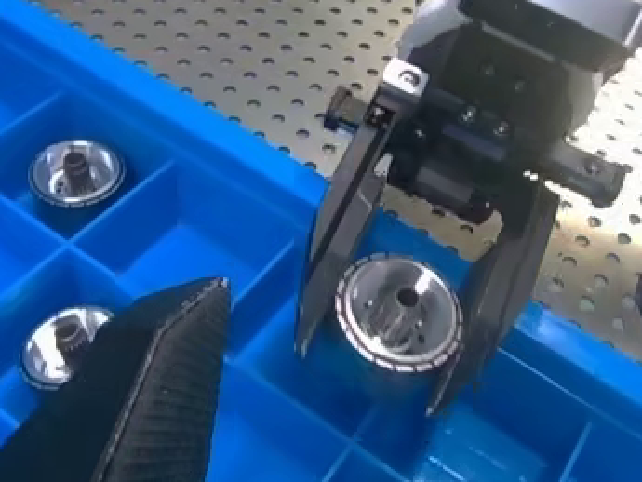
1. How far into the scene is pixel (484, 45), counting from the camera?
~0.190 m
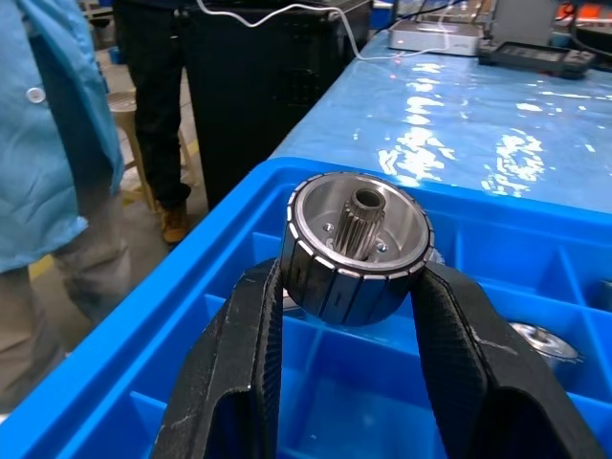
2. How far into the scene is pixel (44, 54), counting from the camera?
~0.471 m
